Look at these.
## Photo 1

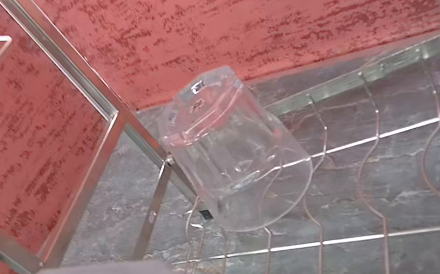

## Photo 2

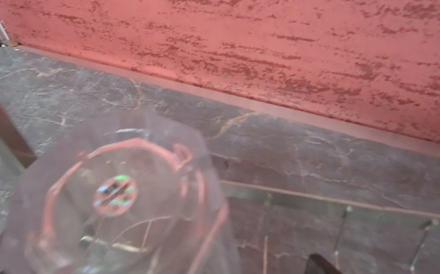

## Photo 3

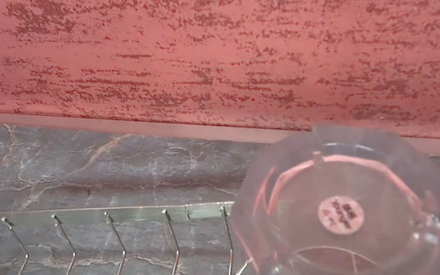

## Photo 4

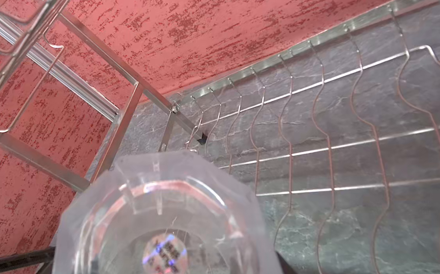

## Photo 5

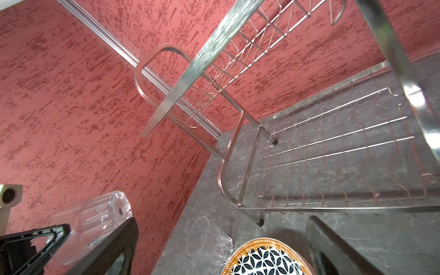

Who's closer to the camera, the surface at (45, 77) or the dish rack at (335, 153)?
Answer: Closer: the dish rack at (335, 153)
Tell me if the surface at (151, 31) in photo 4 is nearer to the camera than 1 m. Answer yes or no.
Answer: Yes
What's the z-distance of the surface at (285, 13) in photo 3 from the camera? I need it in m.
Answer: The camera is 0.265 m from the surface at (285, 13) in photo 3.
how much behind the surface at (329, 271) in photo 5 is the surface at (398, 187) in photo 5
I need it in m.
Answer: 0.181 m farther.
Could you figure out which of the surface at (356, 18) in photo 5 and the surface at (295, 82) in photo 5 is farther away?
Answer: The surface at (295, 82) in photo 5 is deeper.
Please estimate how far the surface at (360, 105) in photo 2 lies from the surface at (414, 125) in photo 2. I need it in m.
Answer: It comes to 0.046 m.
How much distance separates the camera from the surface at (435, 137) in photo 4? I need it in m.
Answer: I'd estimate 0.270 m.
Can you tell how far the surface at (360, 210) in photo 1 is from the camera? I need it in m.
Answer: Roughly 0.330 m from the viewpoint.
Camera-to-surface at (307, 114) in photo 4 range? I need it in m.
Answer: Its depth is about 0.359 m.
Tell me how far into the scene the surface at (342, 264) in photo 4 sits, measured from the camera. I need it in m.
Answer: Close to 0.257 m.
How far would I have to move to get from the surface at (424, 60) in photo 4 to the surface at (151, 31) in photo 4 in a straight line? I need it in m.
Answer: Close to 0.404 m.
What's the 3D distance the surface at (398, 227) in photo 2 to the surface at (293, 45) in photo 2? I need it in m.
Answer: I'd say 0.158 m.
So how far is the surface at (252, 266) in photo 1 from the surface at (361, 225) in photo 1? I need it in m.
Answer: Best guess: 0.088 m.
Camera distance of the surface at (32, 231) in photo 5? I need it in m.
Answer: Estimated at 0.240 m.
